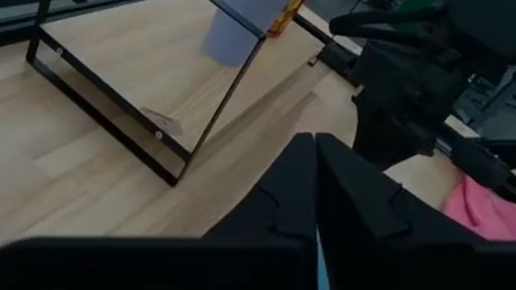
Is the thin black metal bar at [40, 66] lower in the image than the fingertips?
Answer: no
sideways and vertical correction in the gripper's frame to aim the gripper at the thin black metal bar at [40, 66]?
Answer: 0.246 m to the left, 0.076 m down
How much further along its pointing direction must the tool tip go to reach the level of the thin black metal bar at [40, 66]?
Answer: about 0.310 m
